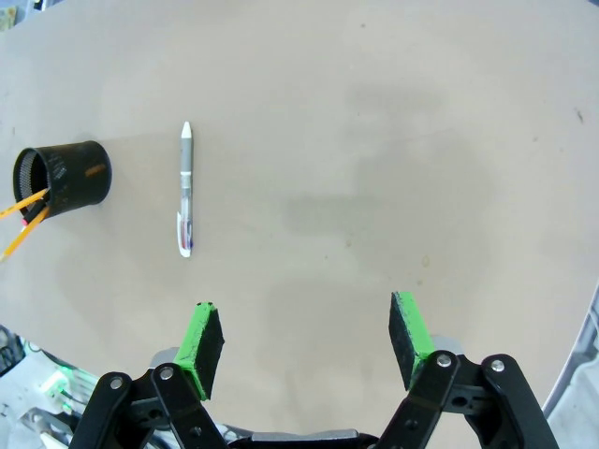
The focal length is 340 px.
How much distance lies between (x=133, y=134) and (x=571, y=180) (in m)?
0.475

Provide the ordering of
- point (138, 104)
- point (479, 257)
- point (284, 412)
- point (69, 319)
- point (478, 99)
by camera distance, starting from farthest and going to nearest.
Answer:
point (69, 319) → point (284, 412) → point (138, 104) → point (479, 257) → point (478, 99)

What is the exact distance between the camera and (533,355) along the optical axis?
318mm

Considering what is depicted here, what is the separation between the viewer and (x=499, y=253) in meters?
0.300

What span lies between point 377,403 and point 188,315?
254 millimetres

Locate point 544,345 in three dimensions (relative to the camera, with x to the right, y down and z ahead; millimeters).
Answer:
(290, 135, 312)

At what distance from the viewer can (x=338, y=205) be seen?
12.57 inches

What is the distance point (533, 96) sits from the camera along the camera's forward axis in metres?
0.254

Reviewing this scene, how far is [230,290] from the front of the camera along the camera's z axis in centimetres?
36.5

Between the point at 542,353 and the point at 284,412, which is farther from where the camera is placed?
the point at 284,412

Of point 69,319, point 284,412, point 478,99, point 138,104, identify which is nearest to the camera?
point 478,99

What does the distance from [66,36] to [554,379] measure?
791mm

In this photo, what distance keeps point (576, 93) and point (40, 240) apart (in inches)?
28.30

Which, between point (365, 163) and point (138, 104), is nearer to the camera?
point (365, 163)

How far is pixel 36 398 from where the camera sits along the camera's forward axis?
0.594 metres

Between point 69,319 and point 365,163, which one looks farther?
point 69,319

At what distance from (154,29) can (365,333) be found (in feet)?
1.339

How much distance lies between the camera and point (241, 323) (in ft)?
1.227

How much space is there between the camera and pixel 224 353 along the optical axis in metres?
0.391

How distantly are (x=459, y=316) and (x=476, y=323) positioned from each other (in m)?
0.024

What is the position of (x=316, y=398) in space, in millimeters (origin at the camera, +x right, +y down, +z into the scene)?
(21, 205, 385)

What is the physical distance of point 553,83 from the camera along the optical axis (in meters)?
0.245

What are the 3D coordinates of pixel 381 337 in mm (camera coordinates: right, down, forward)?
(87, 114, 347)
